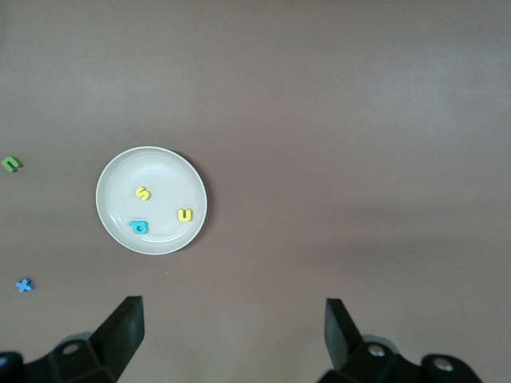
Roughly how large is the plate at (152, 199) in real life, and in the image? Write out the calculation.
Real size: about 19.7 cm
Opposite edges: (96, 201), (206, 201)
Apparent size = 206 - 96 = 110 px
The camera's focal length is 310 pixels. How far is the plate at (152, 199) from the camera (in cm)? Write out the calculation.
Depth = focal length * real size / apparent size = 310 * 19.7 / 110 = 55.5 cm
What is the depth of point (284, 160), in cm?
56.4
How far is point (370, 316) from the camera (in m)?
0.62
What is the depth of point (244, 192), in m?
0.57
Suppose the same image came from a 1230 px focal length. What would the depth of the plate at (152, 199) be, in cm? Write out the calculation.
Depth = focal length * real size / apparent size = 1230 * 19.7 / 110 = 220.3 cm
